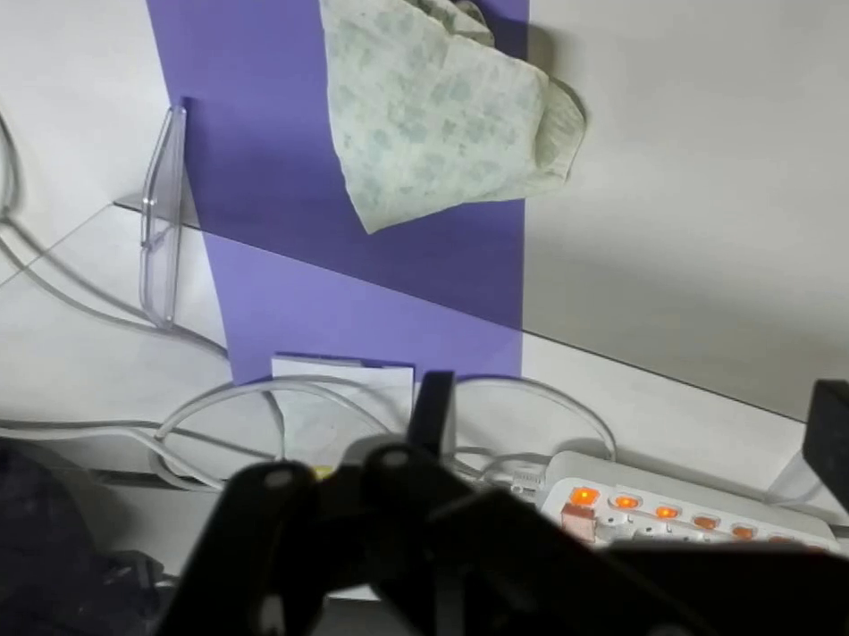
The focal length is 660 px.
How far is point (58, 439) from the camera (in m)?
0.634
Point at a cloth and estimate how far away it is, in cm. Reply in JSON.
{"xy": [438, 117], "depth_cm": 43.3}
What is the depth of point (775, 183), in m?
0.509
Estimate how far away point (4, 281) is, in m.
0.545
